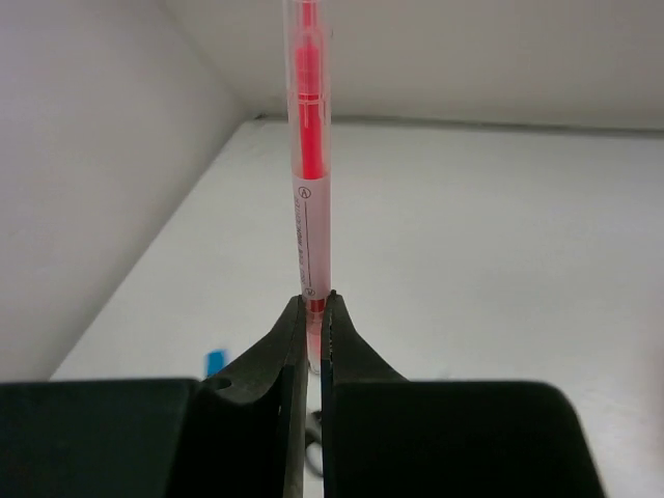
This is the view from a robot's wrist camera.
Relative to the camera, the surface at (x=451, y=77) sits at a depth of 52 centimeters.
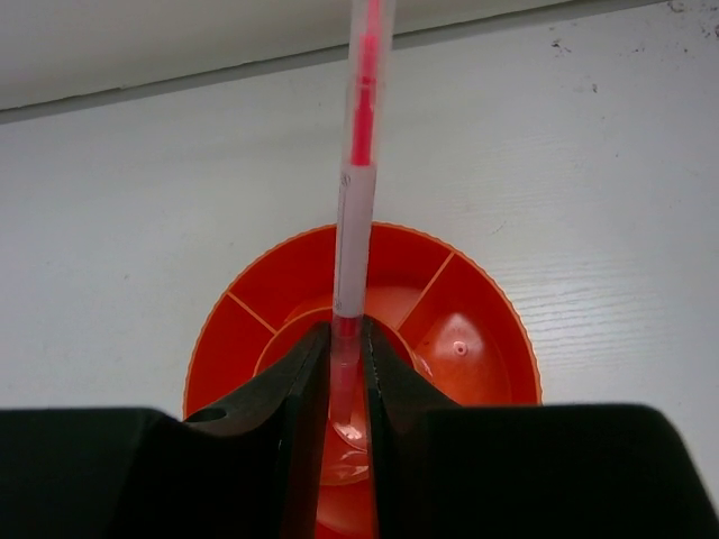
Relative to the camera, the surface at (x=220, y=250) sits at a depth of 32 centimeters.
